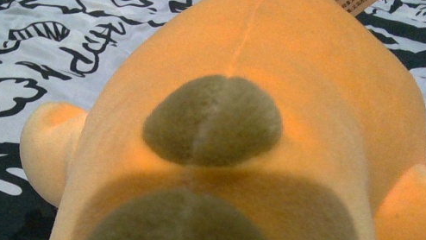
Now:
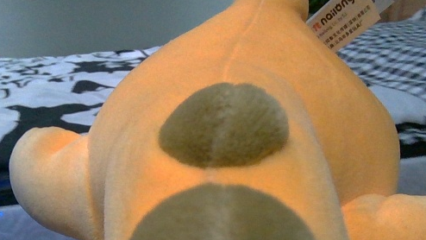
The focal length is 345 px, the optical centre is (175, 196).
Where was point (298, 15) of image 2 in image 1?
out of view
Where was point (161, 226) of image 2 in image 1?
moved
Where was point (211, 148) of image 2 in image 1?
moved
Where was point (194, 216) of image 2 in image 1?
moved
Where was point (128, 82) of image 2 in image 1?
moved
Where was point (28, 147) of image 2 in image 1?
moved
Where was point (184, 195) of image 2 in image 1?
moved
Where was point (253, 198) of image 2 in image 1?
moved
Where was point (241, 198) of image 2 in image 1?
moved
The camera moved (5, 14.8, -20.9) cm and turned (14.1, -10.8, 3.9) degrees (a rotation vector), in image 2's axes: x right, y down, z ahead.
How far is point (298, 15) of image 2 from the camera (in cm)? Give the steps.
Match in image 1: out of view, so can't triangulate
Estimated depth ≈ 14.6 cm
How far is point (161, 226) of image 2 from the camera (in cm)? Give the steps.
Match in image 1: it moved, so can't triangulate
Estimated depth ≈ 6.7 cm
